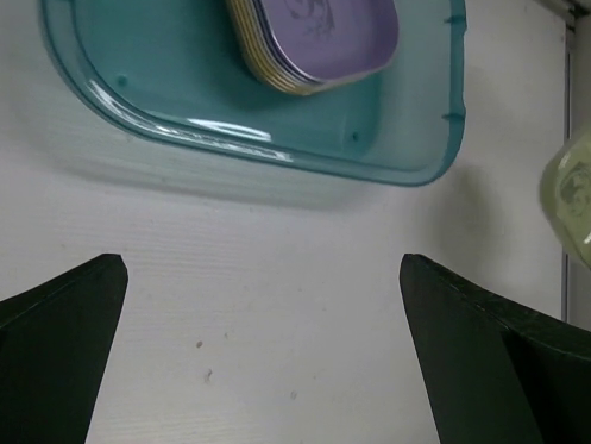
> Which object has the greater depth, the point at (313, 348) or the point at (505, 437)?
That would be the point at (313, 348).
> In terms of depth, which comes first from the camera: the point at (477, 47) or the point at (328, 331)?
The closer one is the point at (328, 331).
> The point at (353, 198) or the point at (49, 414), which one's closer?
It's the point at (49, 414).
> What distance is the point at (270, 141) from the camera at in inches?
About 16.6 inches from the camera.
> How far off is the point at (313, 348) from the point at (328, 331) in inches?
About 0.9 inches, straight-line.
